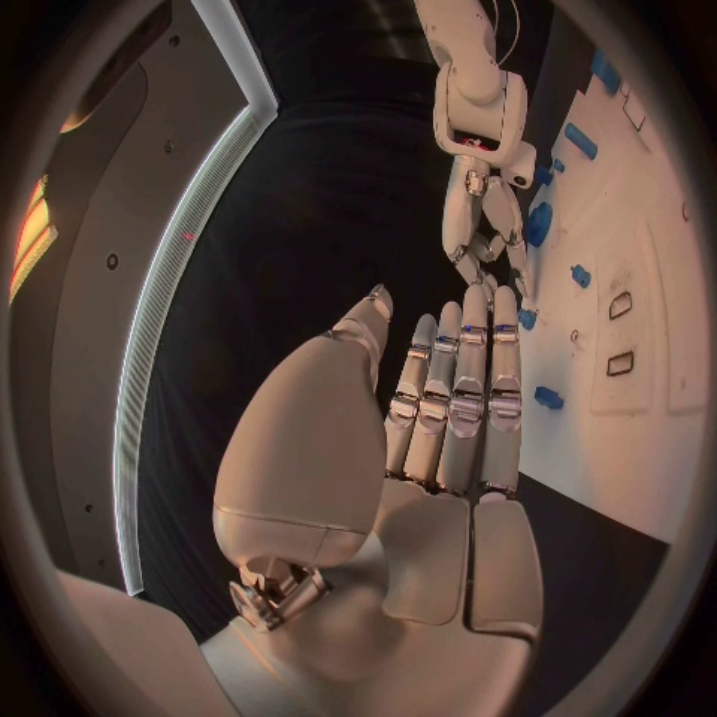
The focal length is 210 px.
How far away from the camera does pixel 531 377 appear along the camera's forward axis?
0.193 meters

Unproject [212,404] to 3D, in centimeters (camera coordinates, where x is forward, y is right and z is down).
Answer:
(66.7, -57.6, 14.0)

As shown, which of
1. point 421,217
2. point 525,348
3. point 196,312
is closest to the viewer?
point 525,348

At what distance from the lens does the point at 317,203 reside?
2.317 ft

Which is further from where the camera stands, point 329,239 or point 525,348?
point 329,239

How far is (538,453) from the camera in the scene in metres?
0.143

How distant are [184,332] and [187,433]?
1.272ft

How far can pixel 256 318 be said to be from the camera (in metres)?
0.683

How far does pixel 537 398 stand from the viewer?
143 mm

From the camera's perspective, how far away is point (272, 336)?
2.157 feet

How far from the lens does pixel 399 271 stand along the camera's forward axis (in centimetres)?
60.5

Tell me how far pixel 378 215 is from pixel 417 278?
237 millimetres

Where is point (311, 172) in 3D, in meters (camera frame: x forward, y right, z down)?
(0.745, -0.220, -0.657)

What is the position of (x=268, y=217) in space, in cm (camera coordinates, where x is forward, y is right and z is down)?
(75.5, -40.4, -49.2)

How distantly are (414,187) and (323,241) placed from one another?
1.218ft

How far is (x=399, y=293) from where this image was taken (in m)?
0.598

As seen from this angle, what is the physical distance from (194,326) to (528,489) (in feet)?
3.699

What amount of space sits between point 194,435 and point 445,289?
104.9 centimetres

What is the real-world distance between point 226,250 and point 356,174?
25.41 inches

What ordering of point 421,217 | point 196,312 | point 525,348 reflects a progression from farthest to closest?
point 196,312, point 421,217, point 525,348

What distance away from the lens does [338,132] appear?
0.759m

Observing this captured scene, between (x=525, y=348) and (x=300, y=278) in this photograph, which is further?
(x=300, y=278)

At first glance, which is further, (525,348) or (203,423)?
(203,423)
